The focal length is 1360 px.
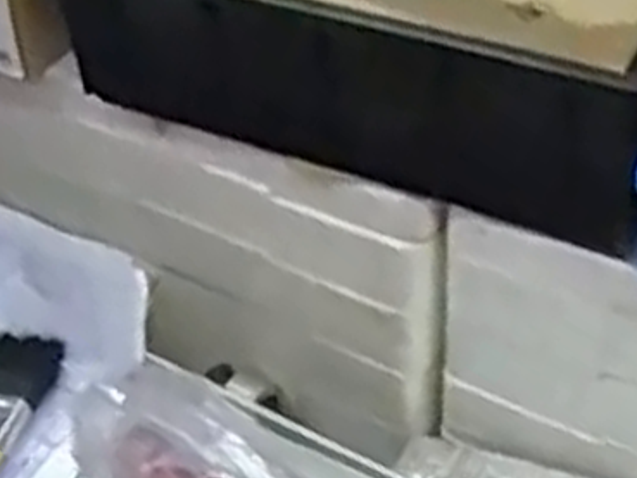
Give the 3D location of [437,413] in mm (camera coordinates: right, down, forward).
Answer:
(58, 85, 668)

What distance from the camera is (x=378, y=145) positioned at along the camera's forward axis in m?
0.576

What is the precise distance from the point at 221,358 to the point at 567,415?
19.2 centimetres

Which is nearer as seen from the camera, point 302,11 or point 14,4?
point 302,11

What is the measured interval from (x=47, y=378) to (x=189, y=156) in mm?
128

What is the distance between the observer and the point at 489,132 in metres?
0.533

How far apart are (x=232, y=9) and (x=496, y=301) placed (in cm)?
17.3

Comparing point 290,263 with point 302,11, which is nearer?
point 302,11

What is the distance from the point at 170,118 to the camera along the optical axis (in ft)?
2.106

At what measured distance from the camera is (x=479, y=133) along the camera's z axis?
0.535 meters

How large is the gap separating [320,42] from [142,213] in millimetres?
179

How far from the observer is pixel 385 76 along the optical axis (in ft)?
1.776

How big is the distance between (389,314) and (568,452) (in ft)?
0.339

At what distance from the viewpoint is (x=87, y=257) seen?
0.578 metres

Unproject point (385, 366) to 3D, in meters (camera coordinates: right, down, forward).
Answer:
(0.032, 0.061, 0.655)

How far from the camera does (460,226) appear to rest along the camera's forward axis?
1.938 feet

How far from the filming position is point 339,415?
2.278 feet

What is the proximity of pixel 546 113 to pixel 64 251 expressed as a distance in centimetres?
21.3

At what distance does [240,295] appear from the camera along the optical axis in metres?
0.692

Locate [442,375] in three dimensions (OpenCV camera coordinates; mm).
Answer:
(59, 65, 651)

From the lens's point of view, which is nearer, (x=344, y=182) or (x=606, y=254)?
(x=606, y=254)
